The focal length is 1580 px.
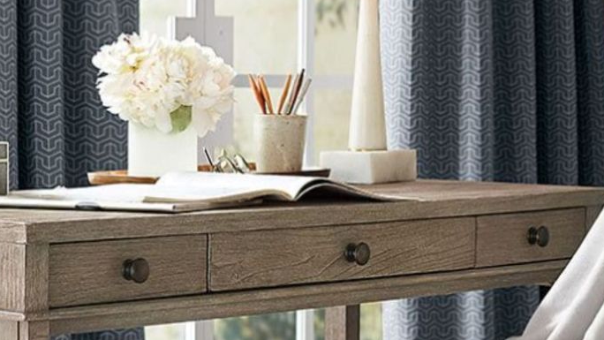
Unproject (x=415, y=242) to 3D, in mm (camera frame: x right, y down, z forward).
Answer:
(168, 107, 2339)

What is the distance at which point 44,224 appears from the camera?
73.1 inches

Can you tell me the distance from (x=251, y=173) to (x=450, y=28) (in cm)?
103

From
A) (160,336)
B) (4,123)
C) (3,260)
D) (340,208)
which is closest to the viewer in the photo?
(3,260)

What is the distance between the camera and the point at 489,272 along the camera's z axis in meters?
2.47

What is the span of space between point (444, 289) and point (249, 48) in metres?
1.05

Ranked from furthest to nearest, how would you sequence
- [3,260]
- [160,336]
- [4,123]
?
[160,336], [4,123], [3,260]

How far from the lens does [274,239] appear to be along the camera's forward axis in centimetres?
214

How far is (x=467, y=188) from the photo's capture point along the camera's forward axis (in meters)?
2.59

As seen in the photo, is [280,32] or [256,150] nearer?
[256,150]

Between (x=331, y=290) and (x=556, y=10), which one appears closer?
(x=331, y=290)

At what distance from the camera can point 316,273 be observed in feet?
7.21

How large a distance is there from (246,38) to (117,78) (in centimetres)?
98

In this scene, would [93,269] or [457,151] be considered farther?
[457,151]

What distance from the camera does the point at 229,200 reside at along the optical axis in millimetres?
2087

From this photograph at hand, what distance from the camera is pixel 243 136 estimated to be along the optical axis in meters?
3.28

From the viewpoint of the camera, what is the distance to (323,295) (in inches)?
87.1

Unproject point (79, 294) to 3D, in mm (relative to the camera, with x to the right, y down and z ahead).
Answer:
(-271, 151, 1913)

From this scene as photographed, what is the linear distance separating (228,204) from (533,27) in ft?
4.97

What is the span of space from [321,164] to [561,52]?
1.00 m

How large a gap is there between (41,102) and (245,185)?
0.65m

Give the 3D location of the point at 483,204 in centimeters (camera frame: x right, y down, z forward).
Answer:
(28, 5, 245)

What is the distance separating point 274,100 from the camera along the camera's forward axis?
3.27 metres
